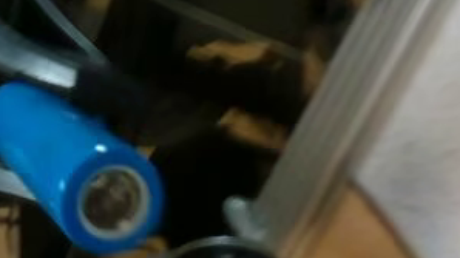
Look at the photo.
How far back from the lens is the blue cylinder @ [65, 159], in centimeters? 17.3 centimeters.
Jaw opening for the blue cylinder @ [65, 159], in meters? 0.020 meters.
